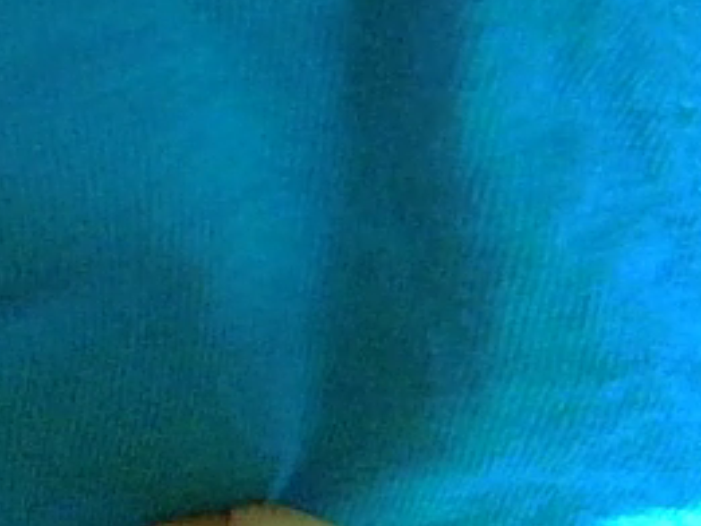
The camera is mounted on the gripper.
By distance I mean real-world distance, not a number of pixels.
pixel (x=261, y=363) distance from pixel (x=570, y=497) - 3.0 cm
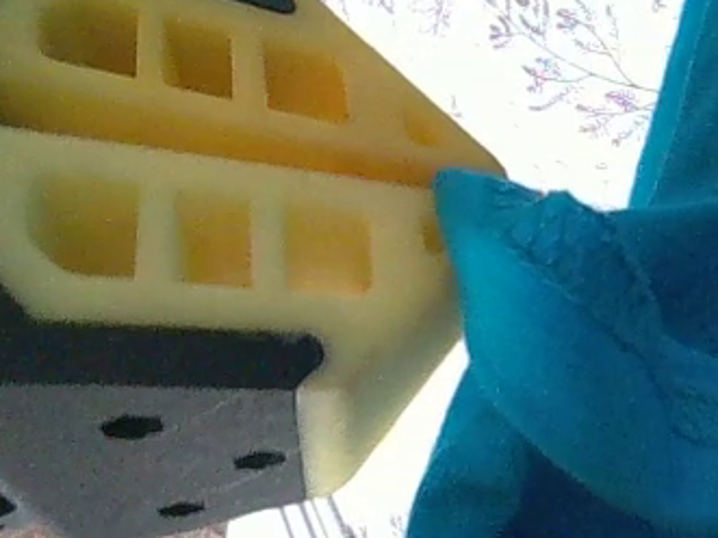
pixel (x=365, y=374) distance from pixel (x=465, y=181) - 2.3 cm
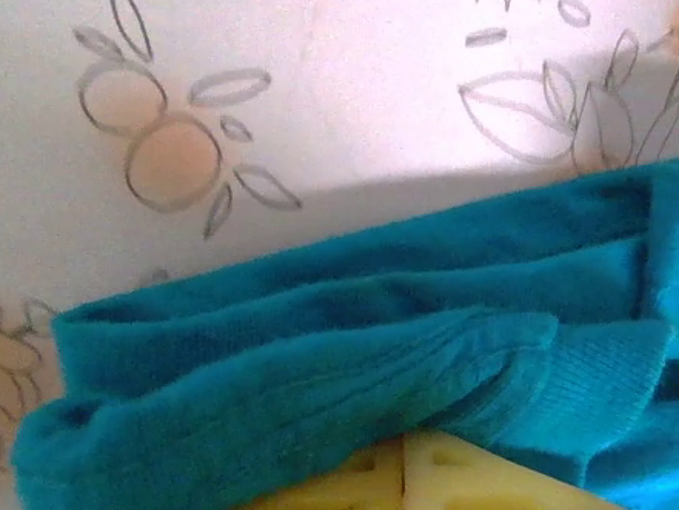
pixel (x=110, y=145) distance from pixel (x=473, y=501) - 6.3 cm
